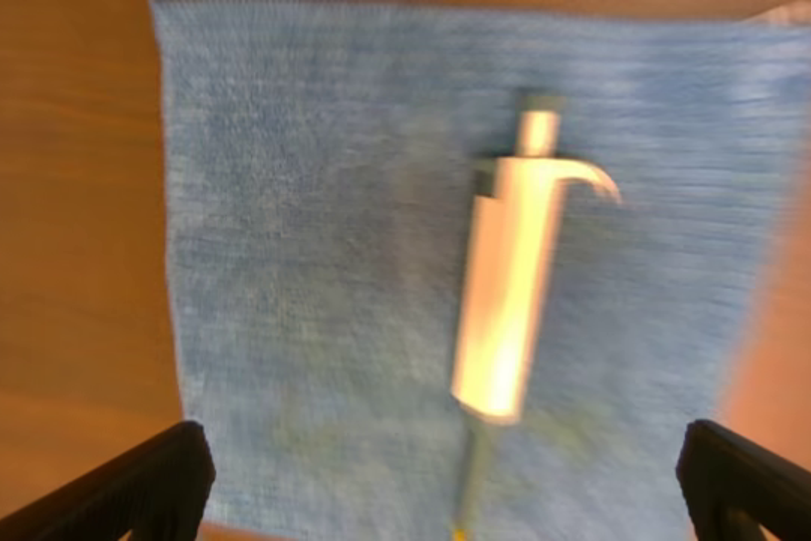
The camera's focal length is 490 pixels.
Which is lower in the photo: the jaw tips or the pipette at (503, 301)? the jaw tips
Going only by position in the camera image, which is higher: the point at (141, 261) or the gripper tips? the point at (141, 261)
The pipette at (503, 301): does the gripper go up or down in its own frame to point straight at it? down
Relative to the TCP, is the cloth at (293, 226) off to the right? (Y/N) N
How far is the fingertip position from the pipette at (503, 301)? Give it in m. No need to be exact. 0.12
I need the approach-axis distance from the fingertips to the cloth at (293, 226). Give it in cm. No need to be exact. 14
